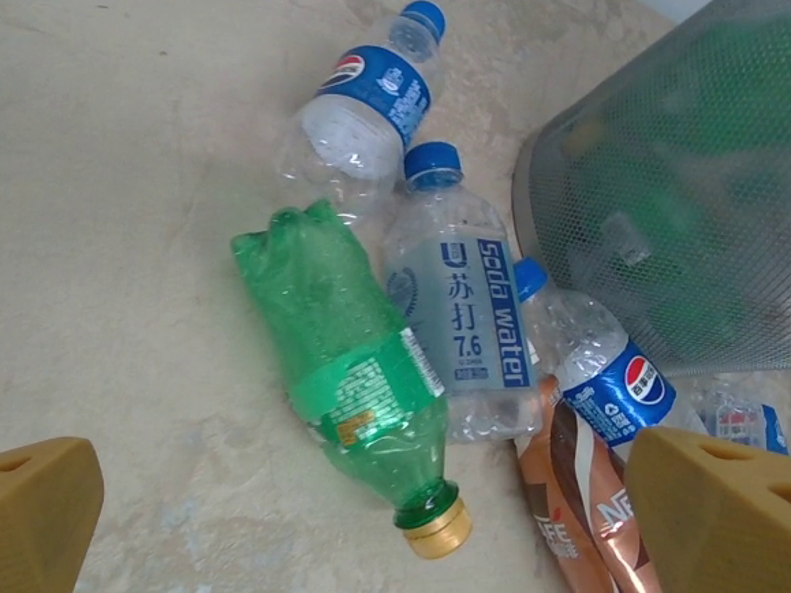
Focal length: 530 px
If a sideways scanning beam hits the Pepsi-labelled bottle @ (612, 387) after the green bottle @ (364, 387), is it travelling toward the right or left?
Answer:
Right
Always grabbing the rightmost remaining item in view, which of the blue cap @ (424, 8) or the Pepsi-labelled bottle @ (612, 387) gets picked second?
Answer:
The blue cap
